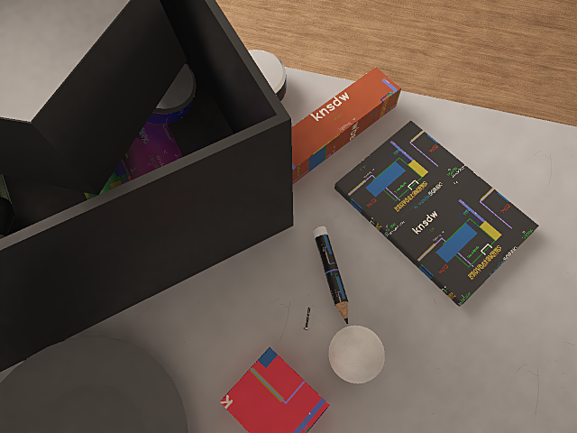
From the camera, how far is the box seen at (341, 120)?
0.569 meters
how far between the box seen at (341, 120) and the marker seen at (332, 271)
0.189 meters
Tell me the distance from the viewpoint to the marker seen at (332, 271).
0.516 meters
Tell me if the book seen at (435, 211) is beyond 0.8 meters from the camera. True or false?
false
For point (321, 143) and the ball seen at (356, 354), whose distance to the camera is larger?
point (321, 143)
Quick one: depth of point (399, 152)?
0.577 meters
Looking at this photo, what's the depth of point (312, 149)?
0.553 meters
